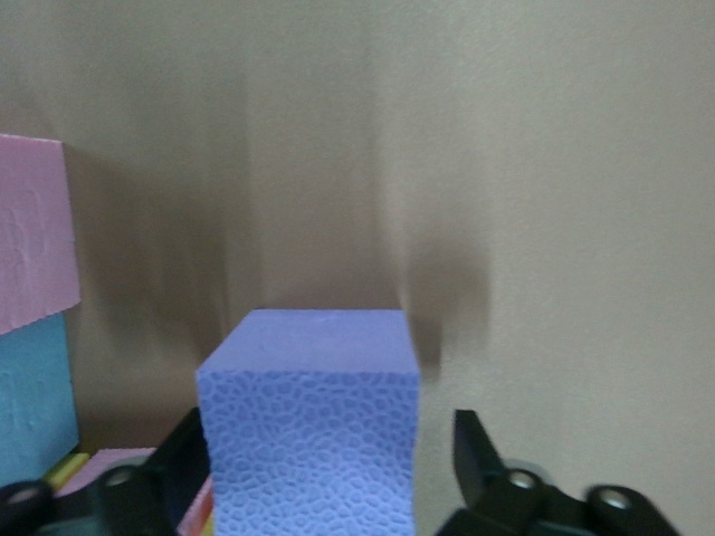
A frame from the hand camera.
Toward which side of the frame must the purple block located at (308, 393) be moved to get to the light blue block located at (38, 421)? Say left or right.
left
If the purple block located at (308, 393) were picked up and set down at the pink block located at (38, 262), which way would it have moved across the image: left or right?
left
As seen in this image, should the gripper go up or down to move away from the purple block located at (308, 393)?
down
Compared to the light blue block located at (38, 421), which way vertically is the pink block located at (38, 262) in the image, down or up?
up
